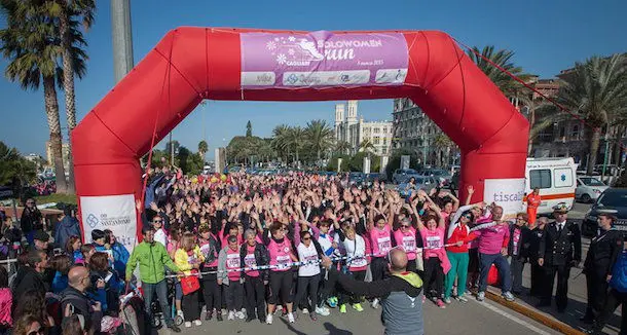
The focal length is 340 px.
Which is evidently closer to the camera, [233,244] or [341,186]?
[233,244]

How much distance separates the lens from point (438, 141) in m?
49.2

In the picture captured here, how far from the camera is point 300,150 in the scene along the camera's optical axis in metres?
56.1

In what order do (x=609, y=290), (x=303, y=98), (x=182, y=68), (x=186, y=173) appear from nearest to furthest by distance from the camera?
(x=609, y=290) < (x=182, y=68) < (x=303, y=98) < (x=186, y=173)

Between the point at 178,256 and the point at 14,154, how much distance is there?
23.0 meters

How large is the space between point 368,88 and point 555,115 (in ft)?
80.9

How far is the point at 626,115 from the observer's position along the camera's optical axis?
2122 cm

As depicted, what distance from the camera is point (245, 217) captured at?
286 inches

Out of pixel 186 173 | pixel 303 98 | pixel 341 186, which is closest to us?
pixel 303 98

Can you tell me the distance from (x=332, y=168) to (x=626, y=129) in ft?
119

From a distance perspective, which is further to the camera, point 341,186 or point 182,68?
point 341,186

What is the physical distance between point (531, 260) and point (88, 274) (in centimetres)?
674

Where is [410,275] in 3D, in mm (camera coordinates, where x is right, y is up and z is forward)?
(894, -998, 3096)

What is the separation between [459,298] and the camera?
6.02 meters

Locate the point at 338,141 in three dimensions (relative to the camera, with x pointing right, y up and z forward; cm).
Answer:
(498, 518, 6650)

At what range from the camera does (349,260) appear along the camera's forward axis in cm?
565

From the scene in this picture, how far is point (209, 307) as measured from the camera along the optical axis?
5.55 m

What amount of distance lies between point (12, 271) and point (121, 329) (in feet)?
14.7

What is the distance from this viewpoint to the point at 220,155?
106ft

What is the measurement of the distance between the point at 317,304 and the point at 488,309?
289 centimetres

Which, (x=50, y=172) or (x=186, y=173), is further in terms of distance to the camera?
(x=50, y=172)

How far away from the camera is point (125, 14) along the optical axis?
22.9ft

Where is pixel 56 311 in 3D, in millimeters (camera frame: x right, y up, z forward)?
(-2748, -1541, 3588)
